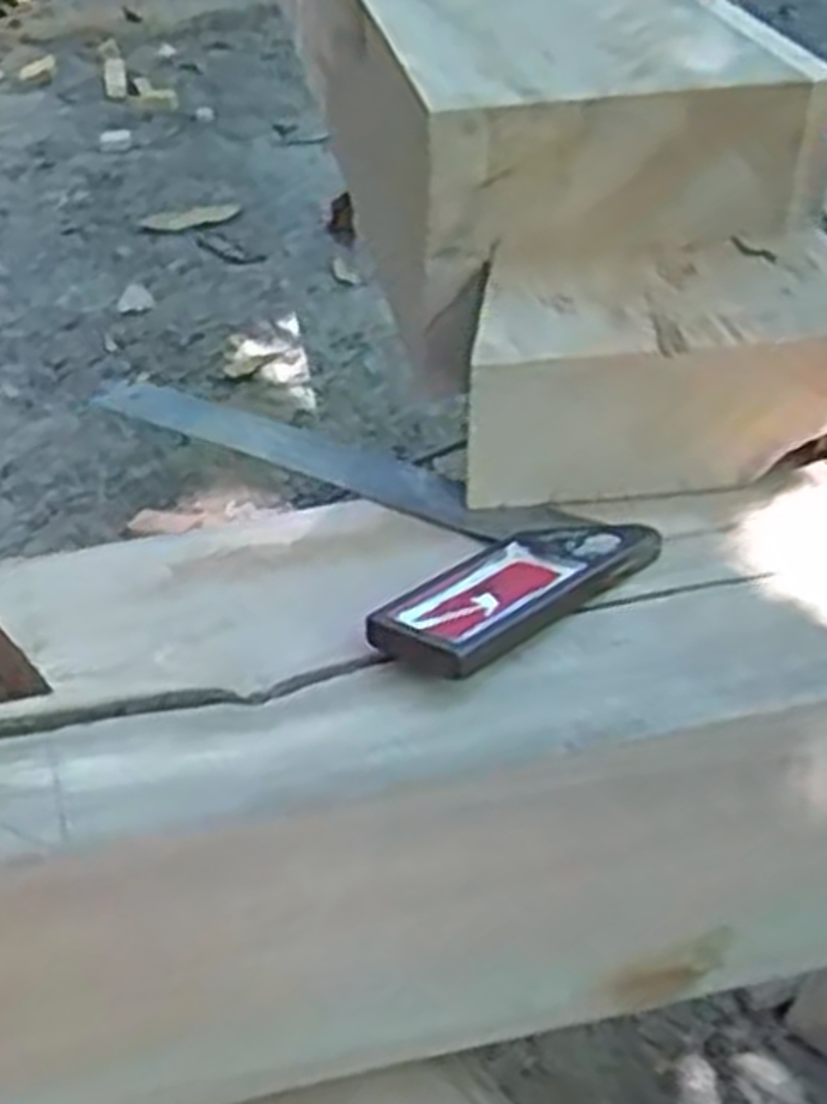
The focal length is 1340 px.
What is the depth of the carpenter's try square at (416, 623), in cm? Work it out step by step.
Edges: (94, 401), (654, 562)
Actual size ≈ 24.9 cm
Apparent size = √((654 - 94)² + (562 - 401)²) = 583 px
Depth = focal length × actual size / apparent size = 1340 × 24.9 / 583 = 57.2 cm
